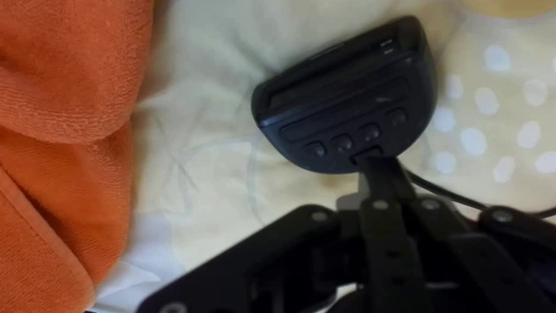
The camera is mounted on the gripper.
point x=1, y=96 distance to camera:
8.6 in
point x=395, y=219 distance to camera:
4.6 in
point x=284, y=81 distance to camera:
9.1 in
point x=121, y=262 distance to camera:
12.9 in
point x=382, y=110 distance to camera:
8.4 in
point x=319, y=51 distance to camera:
9.1 in
